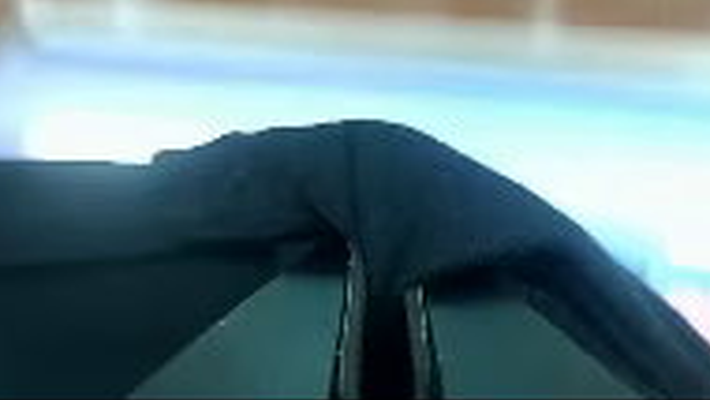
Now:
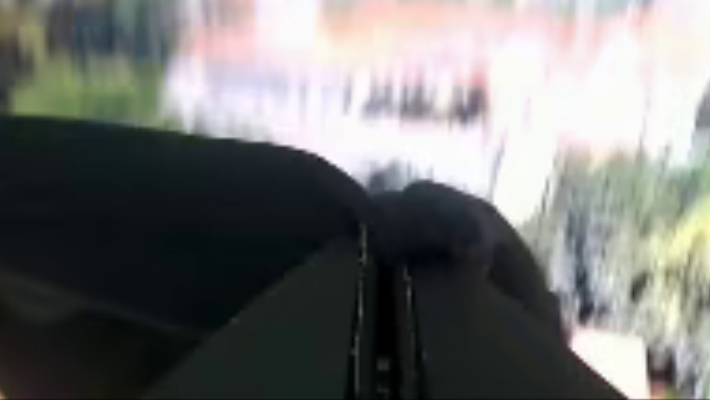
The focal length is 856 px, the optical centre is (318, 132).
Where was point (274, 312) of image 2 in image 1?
on the gripper
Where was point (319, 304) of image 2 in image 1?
on the gripper
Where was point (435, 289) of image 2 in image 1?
on the gripper
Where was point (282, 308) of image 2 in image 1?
on the gripper
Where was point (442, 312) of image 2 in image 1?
on the gripper
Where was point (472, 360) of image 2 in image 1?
on the gripper
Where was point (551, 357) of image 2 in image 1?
on the gripper
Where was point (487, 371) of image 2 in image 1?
on the gripper
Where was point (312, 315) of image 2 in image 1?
on the gripper
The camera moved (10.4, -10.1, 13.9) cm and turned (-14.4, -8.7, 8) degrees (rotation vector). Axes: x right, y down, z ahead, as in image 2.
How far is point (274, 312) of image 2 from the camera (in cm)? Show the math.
In image 1: it moves with the camera, so can't triangulate
Depth by eye ≈ 12.7 cm
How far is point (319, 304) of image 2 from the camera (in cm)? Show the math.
In image 1: it moves with the camera, so can't triangulate
Depth by eye ≈ 13.1 cm
